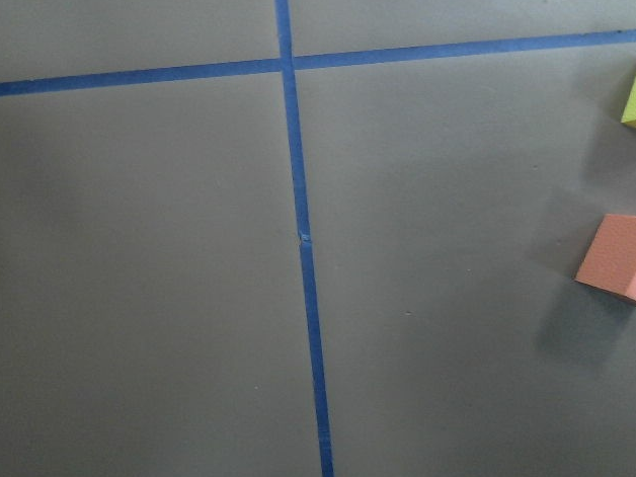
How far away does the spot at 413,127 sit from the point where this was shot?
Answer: 37.2 cm
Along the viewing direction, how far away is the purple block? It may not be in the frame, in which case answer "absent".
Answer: absent
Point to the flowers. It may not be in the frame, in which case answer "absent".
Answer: absent
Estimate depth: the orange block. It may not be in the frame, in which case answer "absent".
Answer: 35.0 cm
